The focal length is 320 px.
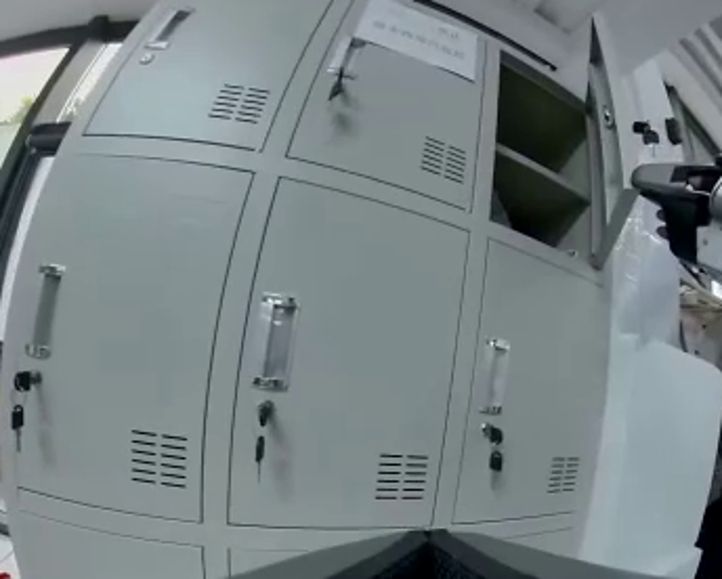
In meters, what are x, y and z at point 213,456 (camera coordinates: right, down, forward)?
(-0.175, 0.177, 0.317)

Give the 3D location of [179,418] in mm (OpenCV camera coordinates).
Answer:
(-209, 132, 321)

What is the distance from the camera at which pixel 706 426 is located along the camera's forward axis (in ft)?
1.425

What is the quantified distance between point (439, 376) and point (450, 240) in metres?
0.190

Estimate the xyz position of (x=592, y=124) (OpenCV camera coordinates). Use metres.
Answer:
(0.495, -0.410, 0.601)

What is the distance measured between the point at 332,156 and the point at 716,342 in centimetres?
162.9

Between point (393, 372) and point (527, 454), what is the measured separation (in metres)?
0.252

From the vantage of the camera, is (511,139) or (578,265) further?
(511,139)

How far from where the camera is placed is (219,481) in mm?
311

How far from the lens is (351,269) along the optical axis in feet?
1.311

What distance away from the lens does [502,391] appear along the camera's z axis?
1.313ft

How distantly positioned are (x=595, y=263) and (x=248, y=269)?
570 mm

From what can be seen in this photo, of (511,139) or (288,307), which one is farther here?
(511,139)

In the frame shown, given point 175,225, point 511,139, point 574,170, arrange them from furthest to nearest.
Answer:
point 511,139, point 574,170, point 175,225

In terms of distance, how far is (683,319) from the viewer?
0.959m

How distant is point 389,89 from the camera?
1.577 feet

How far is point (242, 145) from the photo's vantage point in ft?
1.351

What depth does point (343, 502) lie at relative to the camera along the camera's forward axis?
1.072 ft

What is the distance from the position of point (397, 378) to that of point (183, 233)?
30.9 cm

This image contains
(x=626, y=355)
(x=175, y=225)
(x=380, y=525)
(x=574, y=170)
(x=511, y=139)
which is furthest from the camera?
(x=511, y=139)

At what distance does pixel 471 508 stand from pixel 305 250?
411 mm

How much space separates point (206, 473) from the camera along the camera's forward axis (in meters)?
0.310

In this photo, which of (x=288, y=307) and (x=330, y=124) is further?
(x=330, y=124)
